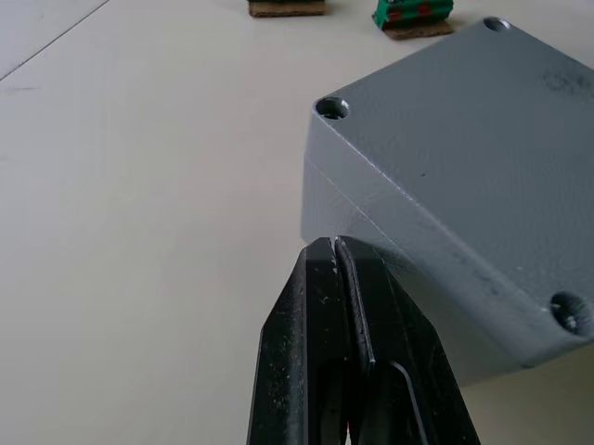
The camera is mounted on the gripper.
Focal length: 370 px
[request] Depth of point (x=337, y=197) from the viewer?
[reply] ~9.3 cm.
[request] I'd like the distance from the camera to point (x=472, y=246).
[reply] ~6.6 cm.
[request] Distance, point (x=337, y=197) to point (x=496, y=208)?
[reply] ~3.6 cm.
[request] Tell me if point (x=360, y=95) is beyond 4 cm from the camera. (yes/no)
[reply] Yes.
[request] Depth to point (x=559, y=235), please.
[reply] ~6.8 cm.
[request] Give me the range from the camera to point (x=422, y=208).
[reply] ~7.2 cm.
